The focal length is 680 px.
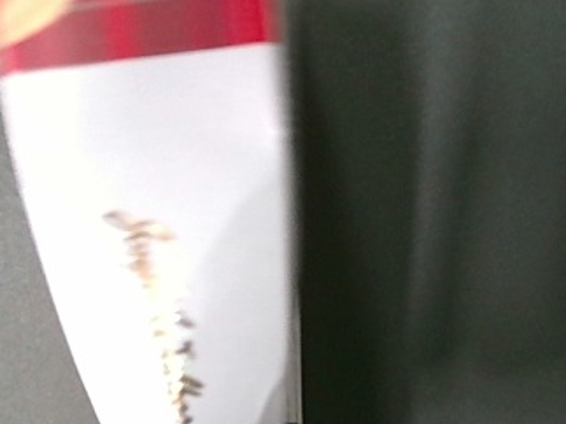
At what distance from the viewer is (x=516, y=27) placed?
0.166 m

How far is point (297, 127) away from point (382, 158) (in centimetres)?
2.4

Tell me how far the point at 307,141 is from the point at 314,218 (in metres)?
0.021

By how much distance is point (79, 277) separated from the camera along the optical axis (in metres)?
0.106

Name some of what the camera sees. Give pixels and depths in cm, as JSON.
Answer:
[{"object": "red cookie box", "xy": [156, 244], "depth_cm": 10.4}]

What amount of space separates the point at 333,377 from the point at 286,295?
0.088m

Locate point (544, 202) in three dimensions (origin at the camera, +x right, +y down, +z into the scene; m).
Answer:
(0.065, -0.002, 0.171)

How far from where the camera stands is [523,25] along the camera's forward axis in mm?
165

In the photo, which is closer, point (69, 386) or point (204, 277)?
point (204, 277)

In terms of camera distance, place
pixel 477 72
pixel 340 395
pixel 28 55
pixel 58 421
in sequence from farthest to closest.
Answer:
pixel 58 421 > pixel 340 395 > pixel 477 72 > pixel 28 55

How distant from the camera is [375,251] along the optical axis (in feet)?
0.598

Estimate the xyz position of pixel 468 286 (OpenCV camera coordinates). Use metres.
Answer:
(0.049, 0.020, 0.179)

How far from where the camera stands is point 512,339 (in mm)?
179

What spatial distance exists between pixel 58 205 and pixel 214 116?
1.10 inches

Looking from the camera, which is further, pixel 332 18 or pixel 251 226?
pixel 332 18

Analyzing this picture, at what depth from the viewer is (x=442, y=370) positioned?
0.184 m

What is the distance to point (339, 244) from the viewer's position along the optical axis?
0.184 metres

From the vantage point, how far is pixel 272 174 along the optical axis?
0.354ft
